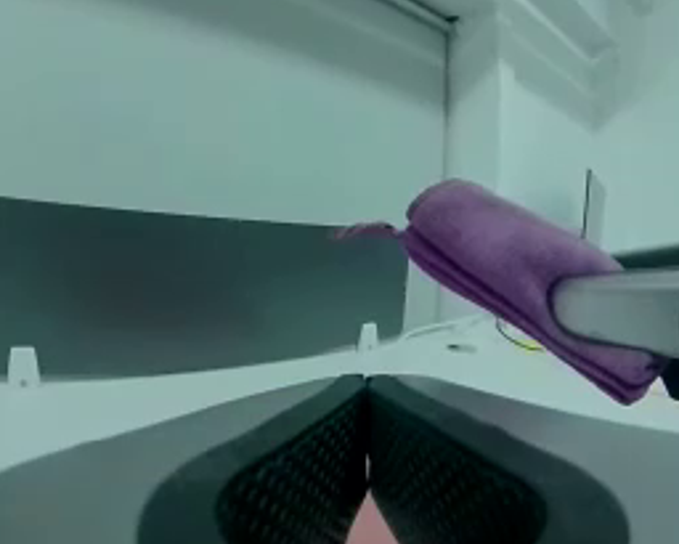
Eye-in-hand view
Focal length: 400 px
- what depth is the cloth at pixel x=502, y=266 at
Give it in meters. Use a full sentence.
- Relative to the camera, the cloth at pixel x=502, y=266 sits at a depth of 0.179 m.
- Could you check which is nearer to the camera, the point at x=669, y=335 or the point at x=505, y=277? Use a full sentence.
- Checking the point at x=669, y=335 against the point at x=505, y=277, the one with less depth is the point at x=669, y=335.
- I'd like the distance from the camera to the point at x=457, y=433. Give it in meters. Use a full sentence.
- The estimated depth of the point at x=457, y=433 from the camera is 0.083 m.
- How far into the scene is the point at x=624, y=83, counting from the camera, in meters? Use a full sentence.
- In this image, the depth of the point at x=624, y=83 is roughly 1.622 m.
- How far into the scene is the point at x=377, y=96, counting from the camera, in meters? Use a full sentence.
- The point at x=377, y=96 appears at a camera distance of 1.116 m.
